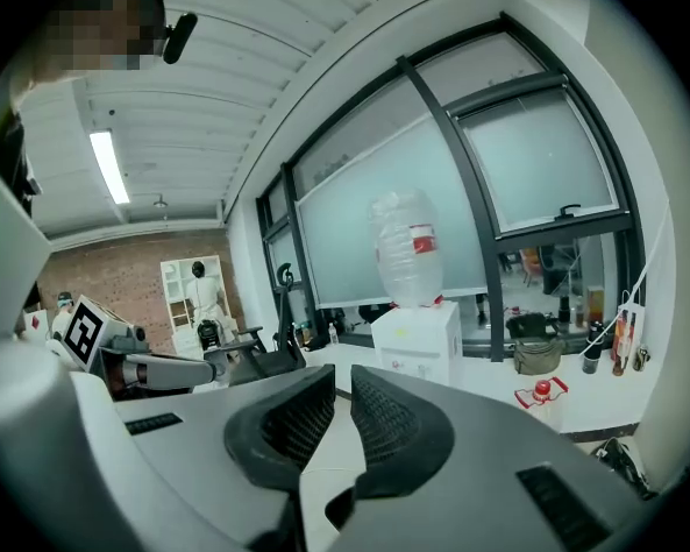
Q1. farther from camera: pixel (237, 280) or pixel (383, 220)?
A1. Between pixel (237, 280) and pixel (383, 220), the more distant from the lens is pixel (237, 280).

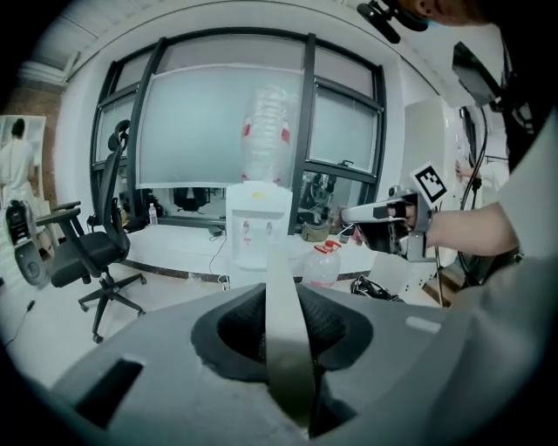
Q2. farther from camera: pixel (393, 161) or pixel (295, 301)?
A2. Between pixel (393, 161) and pixel (295, 301), the more distant from the lens is pixel (393, 161).

